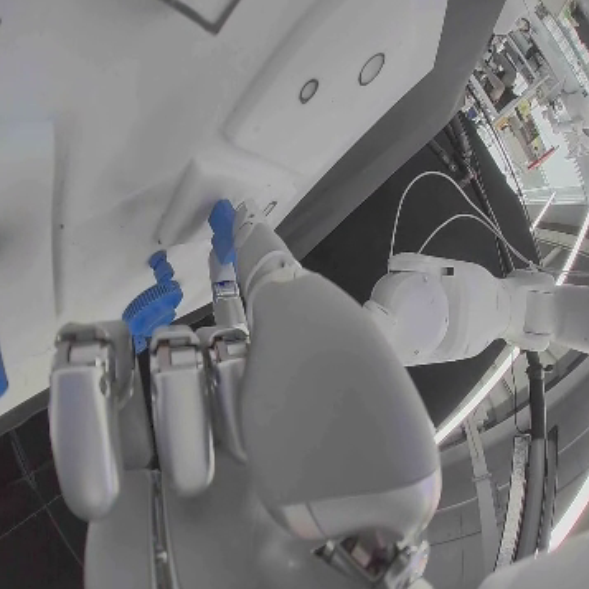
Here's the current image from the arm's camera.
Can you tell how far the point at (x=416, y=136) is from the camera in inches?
14.3 inches.
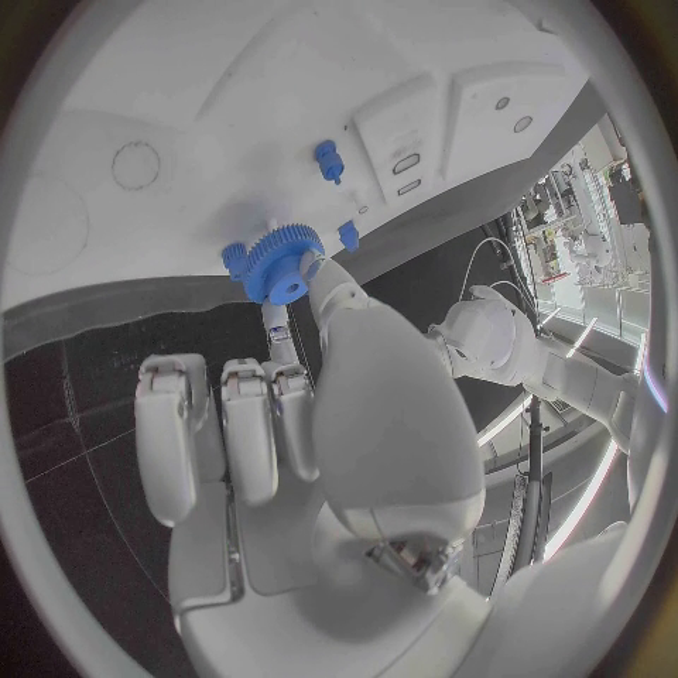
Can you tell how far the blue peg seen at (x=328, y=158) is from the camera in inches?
3.8 inches.
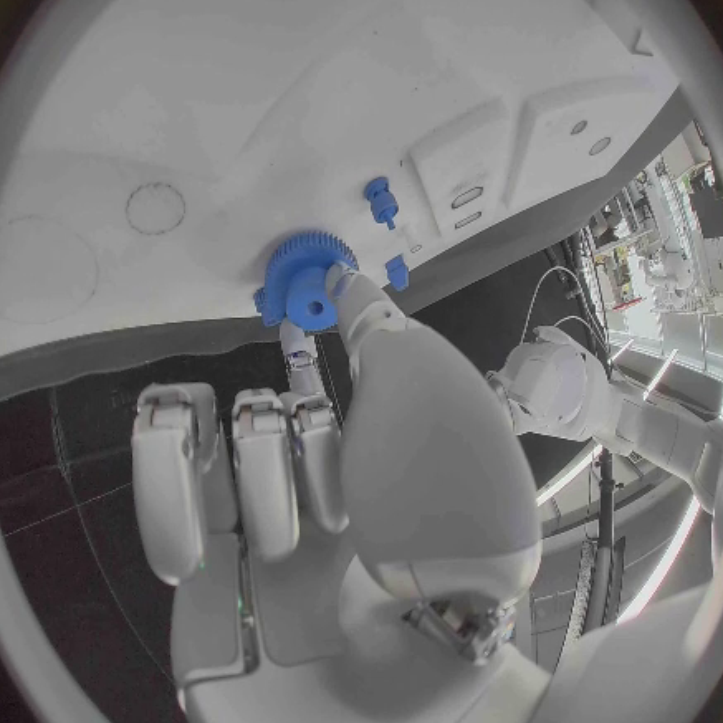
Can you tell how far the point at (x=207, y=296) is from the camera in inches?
5.0 inches.
